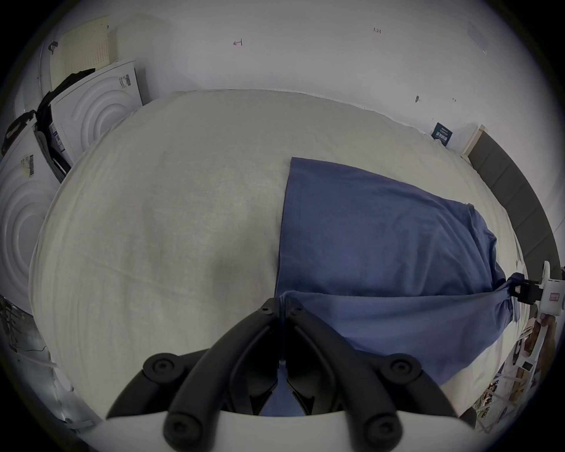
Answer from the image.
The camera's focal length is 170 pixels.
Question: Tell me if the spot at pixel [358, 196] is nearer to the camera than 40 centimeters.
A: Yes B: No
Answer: A

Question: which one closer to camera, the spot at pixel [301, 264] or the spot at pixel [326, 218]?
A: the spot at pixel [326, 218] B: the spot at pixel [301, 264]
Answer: B

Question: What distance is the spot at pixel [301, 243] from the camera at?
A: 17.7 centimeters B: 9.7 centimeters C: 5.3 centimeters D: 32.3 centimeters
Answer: A

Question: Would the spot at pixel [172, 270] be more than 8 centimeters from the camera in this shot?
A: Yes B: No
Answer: A

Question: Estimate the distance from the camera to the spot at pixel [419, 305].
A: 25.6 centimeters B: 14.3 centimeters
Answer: B

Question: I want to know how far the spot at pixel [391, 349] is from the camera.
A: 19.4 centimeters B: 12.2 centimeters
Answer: B

